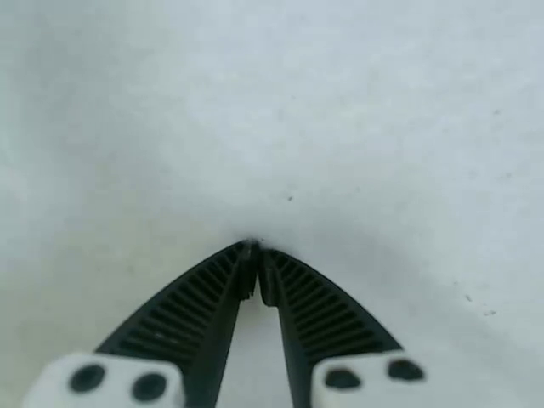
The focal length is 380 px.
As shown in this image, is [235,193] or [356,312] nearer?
[356,312]

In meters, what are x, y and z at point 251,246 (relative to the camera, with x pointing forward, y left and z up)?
(0.132, 0.010, -0.015)

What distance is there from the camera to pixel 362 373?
74mm

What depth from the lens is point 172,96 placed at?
120 millimetres

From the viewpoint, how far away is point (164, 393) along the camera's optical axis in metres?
0.07

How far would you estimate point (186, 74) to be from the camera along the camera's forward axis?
11.7 cm

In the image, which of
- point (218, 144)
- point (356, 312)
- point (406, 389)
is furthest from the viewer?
point (218, 144)

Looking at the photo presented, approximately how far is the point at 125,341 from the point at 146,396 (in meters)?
0.02

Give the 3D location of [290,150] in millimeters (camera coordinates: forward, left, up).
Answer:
(125, -3, 18)

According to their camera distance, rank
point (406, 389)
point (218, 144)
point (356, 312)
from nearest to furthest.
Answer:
point (406, 389), point (356, 312), point (218, 144)

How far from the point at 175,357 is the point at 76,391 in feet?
0.06

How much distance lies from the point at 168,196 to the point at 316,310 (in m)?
0.07

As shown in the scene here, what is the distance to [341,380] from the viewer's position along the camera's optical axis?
0.248 ft

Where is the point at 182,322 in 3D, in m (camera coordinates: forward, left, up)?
(0.092, 0.023, -0.028)

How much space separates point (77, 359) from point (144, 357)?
1.3 centimetres

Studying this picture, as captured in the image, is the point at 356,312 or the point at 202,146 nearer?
the point at 356,312

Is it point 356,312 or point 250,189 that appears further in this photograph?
point 250,189

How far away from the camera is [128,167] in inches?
5.12

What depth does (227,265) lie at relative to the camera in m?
0.12

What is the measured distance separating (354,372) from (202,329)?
0.122 feet

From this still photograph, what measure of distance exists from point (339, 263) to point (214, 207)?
0.165 feet

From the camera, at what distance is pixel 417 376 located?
7.6 centimetres

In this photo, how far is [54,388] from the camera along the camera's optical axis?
7.1cm
